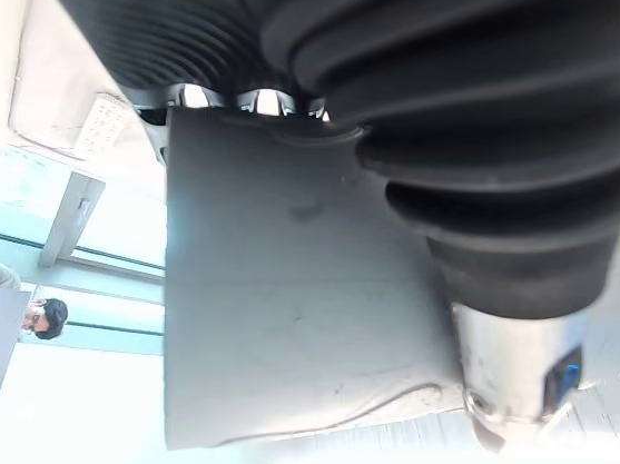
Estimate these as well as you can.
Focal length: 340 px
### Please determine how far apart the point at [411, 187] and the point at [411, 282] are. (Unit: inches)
roughly 1.2 in

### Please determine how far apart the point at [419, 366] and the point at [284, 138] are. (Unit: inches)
roughly 2.6 in

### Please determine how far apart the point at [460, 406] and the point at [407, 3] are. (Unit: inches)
roughly 3.8 in

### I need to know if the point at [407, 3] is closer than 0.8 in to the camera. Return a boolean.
False

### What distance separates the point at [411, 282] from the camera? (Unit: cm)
8.5 cm.

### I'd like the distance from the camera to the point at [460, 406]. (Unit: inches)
It's roughly 3.6 in from the lens.

